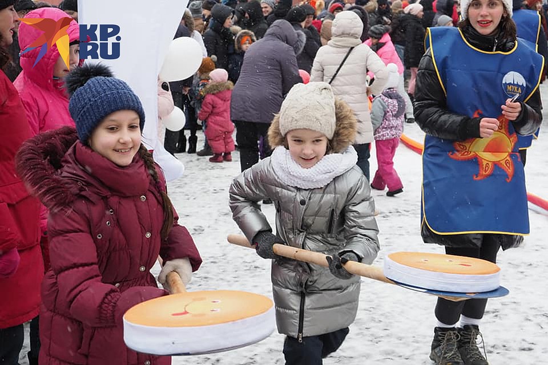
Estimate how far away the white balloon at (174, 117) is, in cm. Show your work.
Edges: (182, 111), (166, 129)
Physical size ≈ 19.8 cm
Size in the image = sqrt((182 - 166)^2 + (129 - 111)^2) = 24 px
Focal length ≈ 720 px
Depth = focal length * physical size / size in the image = 720 * 19.8 / 24 = 594.0 cm
